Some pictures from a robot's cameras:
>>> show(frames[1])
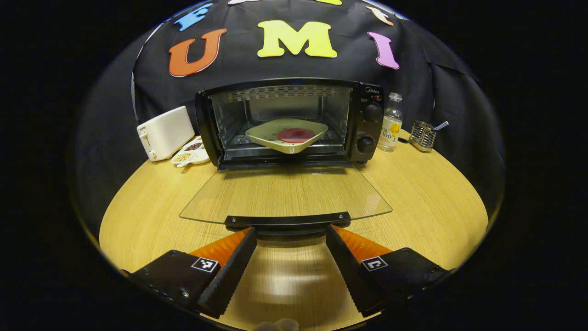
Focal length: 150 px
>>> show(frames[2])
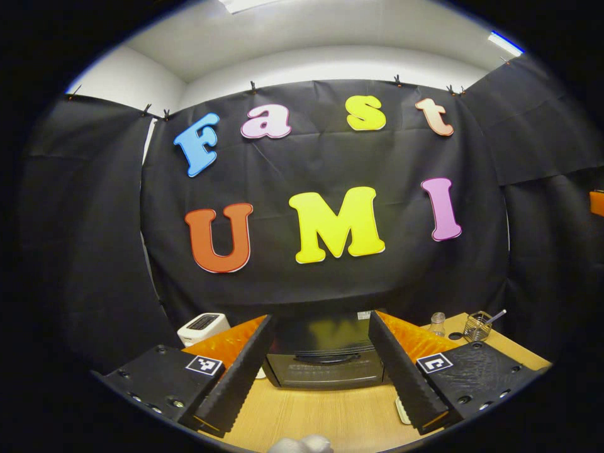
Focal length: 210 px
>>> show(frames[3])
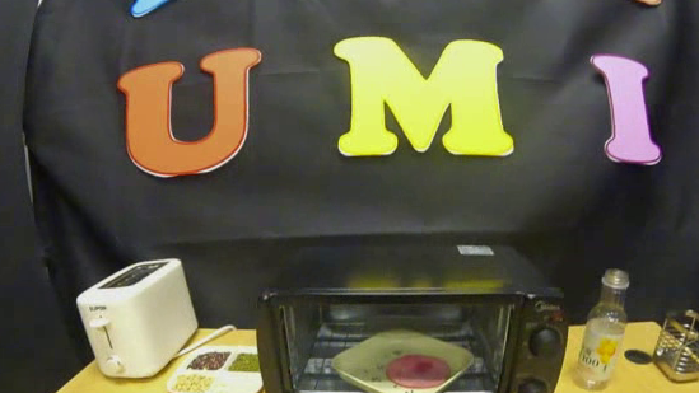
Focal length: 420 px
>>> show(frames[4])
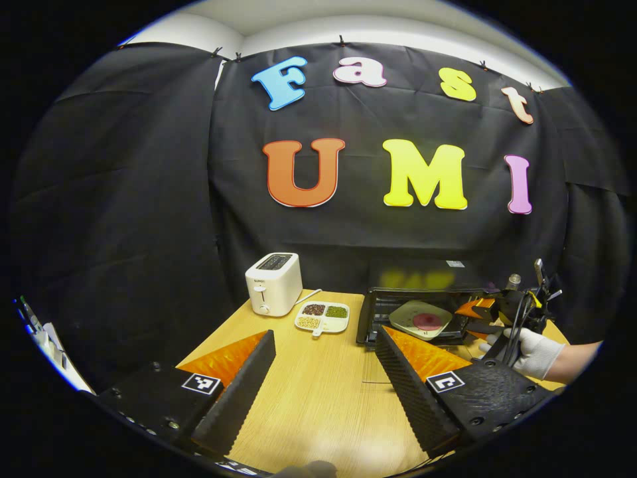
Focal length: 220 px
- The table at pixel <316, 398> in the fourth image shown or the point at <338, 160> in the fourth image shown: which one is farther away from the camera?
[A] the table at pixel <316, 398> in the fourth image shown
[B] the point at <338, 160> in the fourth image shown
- B
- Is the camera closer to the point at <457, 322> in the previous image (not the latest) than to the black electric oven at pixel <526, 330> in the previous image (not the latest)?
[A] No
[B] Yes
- A
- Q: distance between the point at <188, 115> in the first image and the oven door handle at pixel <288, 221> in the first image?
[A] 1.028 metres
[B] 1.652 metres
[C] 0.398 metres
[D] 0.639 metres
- D
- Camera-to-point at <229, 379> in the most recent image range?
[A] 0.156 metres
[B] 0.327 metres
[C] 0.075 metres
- C
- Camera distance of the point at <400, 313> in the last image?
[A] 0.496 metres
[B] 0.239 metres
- A
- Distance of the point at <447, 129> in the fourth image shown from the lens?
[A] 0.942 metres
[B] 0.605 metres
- B
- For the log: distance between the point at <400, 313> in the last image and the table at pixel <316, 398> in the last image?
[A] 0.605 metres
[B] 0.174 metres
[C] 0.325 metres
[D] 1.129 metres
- C
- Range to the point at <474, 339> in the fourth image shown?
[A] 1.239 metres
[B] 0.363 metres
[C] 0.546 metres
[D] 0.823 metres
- B
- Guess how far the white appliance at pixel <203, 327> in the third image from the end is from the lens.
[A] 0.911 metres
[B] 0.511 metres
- B
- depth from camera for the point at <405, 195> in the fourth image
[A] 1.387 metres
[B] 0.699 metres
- B
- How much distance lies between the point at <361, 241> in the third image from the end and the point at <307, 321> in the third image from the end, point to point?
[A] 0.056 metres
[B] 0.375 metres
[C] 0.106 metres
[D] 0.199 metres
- B
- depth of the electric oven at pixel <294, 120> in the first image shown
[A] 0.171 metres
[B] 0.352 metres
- B
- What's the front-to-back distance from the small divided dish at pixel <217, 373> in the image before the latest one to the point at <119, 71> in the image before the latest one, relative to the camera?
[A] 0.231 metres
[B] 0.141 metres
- A
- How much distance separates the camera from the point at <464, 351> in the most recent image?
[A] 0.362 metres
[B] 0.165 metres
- A
